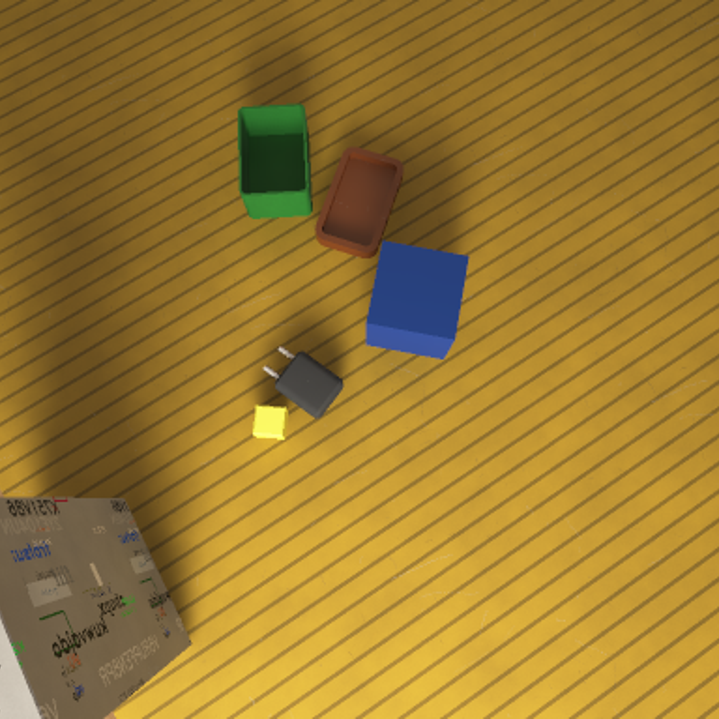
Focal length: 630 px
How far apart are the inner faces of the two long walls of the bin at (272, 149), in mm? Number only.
51
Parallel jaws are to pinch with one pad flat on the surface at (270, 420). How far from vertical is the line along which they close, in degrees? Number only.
0
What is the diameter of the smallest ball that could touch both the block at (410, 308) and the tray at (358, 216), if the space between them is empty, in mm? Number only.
14
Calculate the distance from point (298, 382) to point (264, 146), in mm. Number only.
217
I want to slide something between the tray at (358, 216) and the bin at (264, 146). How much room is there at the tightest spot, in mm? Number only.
10
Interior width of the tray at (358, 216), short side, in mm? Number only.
43
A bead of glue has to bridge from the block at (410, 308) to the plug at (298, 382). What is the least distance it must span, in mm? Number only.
36
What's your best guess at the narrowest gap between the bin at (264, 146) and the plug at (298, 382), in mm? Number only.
116
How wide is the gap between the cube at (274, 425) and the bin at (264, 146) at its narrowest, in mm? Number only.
163
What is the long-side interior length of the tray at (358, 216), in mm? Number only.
77
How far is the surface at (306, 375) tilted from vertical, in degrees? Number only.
89
